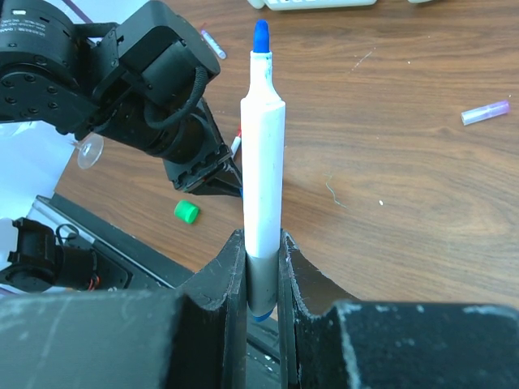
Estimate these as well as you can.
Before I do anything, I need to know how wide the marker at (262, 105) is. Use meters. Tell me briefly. Best guess: 0.012 m.
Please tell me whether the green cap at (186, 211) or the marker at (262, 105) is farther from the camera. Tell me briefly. The more distant is the green cap.
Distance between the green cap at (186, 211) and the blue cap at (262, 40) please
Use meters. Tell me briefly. I'd say 0.394 m.
